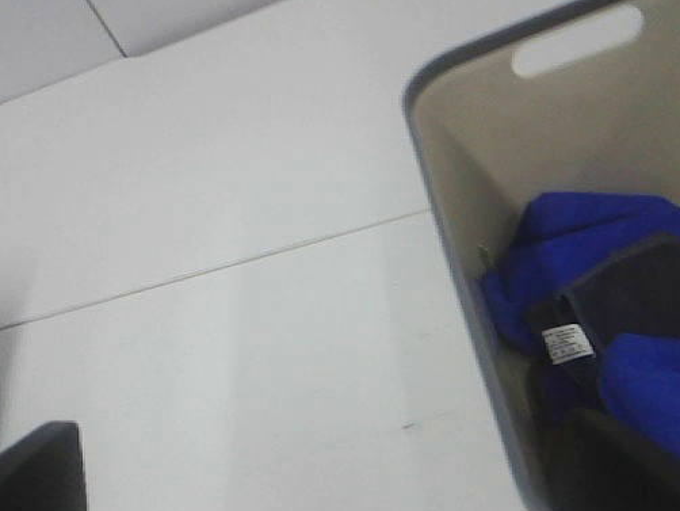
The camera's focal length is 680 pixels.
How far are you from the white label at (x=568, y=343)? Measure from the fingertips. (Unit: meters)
0.386

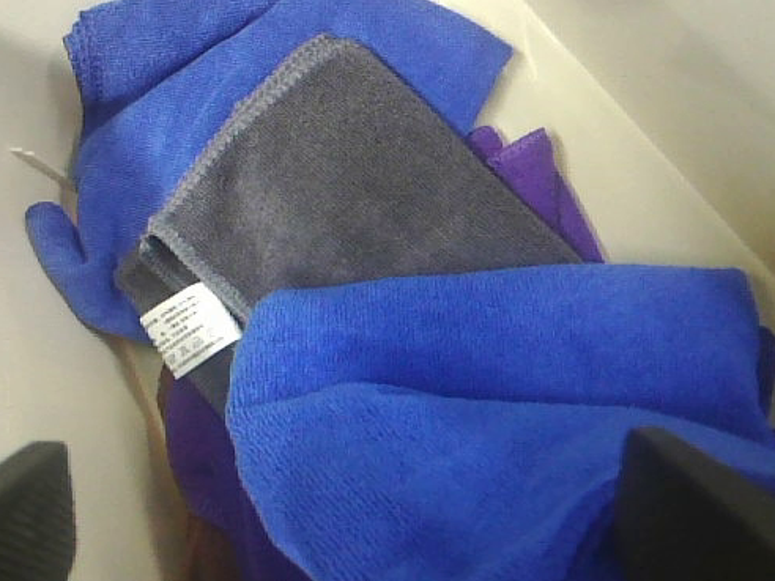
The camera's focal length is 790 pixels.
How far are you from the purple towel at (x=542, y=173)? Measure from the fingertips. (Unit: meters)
0.174

